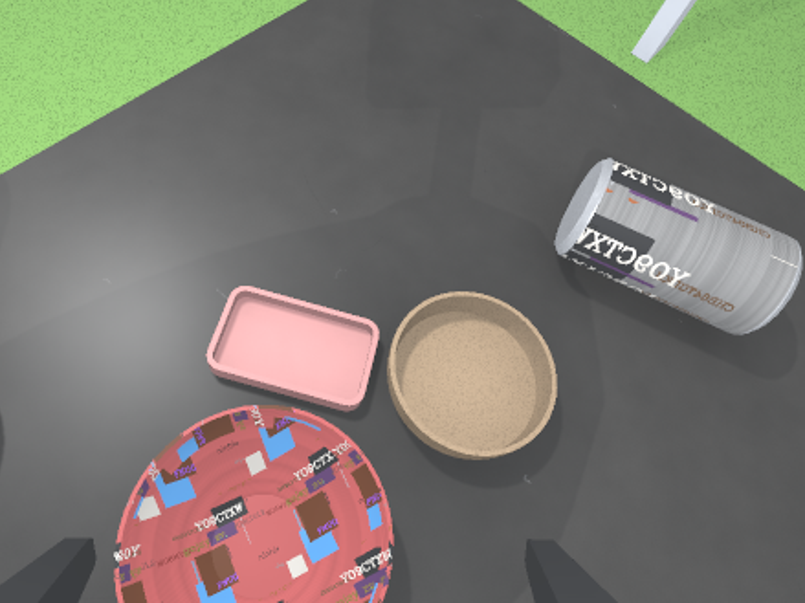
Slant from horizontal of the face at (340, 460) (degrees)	48°
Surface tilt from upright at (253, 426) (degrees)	42°
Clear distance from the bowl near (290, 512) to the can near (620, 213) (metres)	0.18 m
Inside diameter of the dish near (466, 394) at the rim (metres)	0.09 m
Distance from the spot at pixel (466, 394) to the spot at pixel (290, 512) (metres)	0.11 m
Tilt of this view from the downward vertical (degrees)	28°
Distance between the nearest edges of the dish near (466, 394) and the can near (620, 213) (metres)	0.05 m
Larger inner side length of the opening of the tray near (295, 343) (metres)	0.08 m
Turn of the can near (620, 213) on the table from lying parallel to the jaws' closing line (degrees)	25°
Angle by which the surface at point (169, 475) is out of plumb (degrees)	42°
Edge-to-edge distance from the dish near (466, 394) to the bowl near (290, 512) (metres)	0.03 m
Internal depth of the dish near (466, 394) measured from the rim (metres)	0.02 m
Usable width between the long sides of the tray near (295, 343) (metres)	0.05 m
